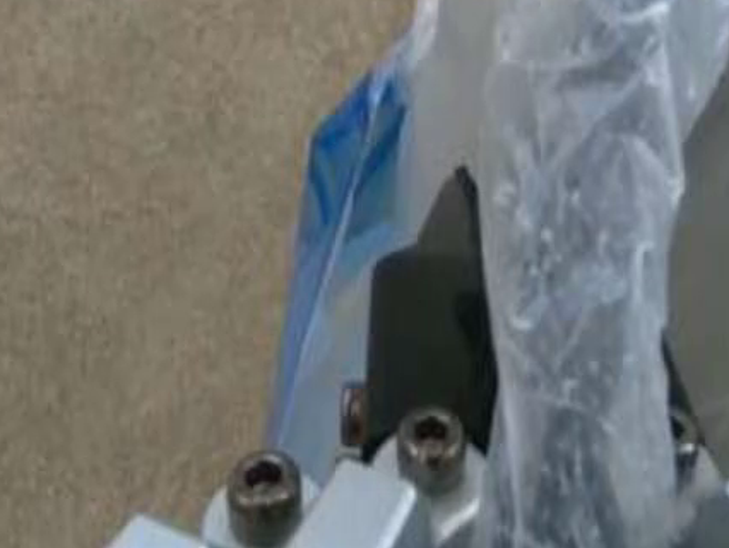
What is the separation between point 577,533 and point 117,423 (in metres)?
0.301

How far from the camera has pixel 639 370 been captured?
0.319 feet

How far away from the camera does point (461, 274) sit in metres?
0.124

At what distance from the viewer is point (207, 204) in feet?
1.304

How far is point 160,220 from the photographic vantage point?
39.2cm

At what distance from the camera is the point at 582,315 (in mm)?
98

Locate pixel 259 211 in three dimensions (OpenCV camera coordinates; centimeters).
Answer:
(-4.8, -2.2, 40.0)

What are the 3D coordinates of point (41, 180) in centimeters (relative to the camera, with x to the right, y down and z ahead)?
(-14.6, -3.2, 38.9)

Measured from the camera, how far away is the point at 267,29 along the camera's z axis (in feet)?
1.399

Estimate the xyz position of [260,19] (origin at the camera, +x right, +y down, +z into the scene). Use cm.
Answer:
(-5.1, -9.8, 42.7)

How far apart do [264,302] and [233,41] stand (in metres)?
0.105

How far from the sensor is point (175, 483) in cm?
36.2

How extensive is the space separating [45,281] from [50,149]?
4.9 centimetres

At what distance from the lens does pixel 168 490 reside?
0.361 m

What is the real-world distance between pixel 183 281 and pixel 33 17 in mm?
126

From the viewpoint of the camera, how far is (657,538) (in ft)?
0.311
